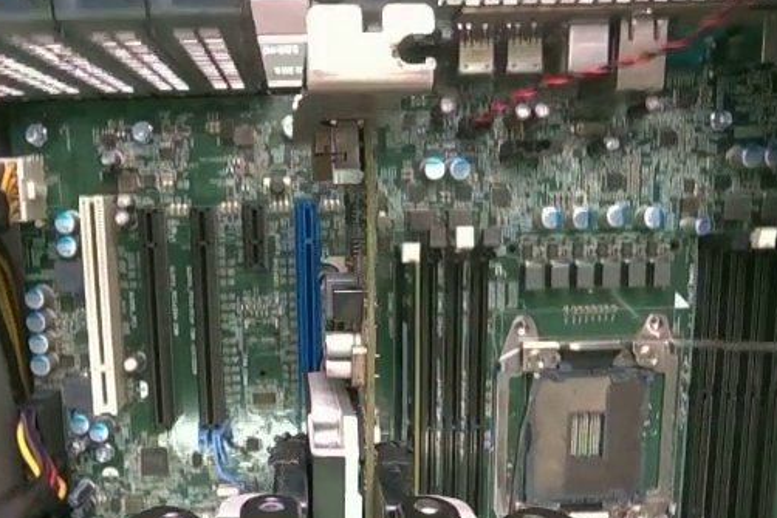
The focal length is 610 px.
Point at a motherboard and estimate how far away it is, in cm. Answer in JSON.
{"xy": [540, 228], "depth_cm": 24.2}
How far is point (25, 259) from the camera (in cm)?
24.6
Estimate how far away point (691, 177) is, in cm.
24.4
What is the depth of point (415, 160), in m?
0.242
